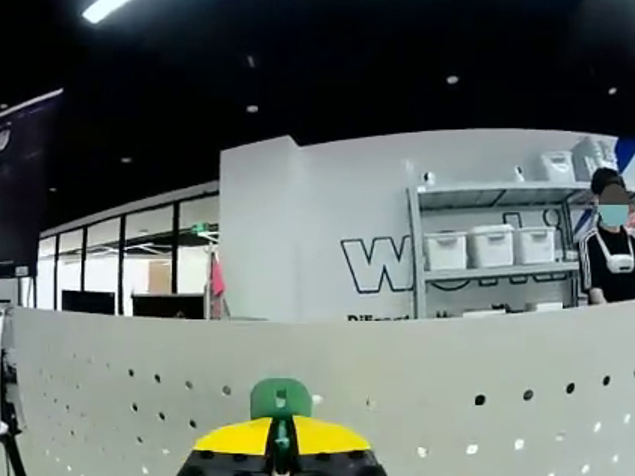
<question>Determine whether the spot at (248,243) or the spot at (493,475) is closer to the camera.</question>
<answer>spot at (493,475)</answer>
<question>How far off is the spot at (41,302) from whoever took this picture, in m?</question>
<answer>3.86</answer>
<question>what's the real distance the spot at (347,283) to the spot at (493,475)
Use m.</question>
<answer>2.54</answer>
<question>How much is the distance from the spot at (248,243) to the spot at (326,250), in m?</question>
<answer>0.69</answer>
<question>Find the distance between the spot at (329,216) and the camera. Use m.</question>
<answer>2.77</answer>
